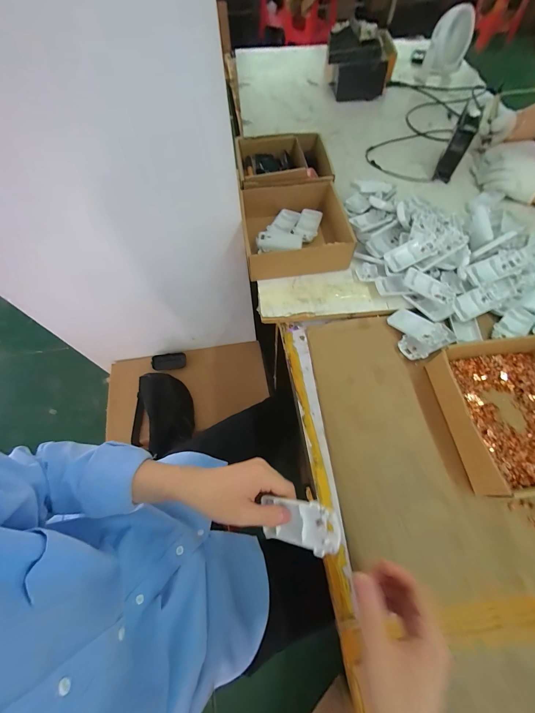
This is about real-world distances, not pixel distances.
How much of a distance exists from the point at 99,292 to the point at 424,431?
0.743 m

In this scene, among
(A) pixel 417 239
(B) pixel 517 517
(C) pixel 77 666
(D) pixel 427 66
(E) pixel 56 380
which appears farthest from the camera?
(E) pixel 56 380

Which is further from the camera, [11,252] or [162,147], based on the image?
[11,252]

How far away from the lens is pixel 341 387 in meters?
0.496

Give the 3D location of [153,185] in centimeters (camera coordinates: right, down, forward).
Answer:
(-18.4, -27.7, 45.3)

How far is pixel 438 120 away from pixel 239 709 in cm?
187.9

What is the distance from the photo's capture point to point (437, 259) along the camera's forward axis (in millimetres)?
497

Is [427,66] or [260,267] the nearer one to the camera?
[260,267]

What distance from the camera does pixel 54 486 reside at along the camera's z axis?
34.2 cm

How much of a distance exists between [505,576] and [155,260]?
2.566ft

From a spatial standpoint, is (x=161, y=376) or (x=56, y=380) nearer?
(x=161, y=376)

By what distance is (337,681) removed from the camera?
827mm

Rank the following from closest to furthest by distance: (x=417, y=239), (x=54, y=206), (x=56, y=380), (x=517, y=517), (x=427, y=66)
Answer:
(x=517, y=517)
(x=54, y=206)
(x=417, y=239)
(x=427, y=66)
(x=56, y=380)

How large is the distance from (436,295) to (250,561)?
1.981 feet

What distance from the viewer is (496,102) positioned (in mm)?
686

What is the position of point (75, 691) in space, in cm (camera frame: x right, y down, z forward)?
(-16.1, 28.2, 23.5)

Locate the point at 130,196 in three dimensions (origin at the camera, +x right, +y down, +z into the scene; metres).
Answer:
(-0.228, -0.265, 0.466)

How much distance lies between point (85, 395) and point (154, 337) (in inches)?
22.18

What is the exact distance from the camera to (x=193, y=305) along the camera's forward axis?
0.763 metres

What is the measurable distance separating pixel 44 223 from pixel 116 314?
294mm

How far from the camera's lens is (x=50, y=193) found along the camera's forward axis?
43.5cm

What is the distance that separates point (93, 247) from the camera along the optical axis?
0.558 metres

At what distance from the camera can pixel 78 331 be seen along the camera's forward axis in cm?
79.5
